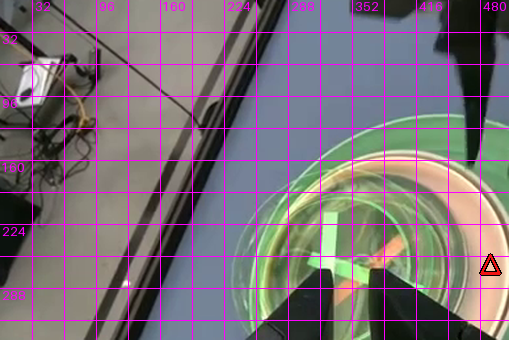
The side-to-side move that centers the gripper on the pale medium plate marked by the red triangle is 106 millimetres right.
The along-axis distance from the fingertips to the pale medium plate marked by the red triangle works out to 154 millimetres.
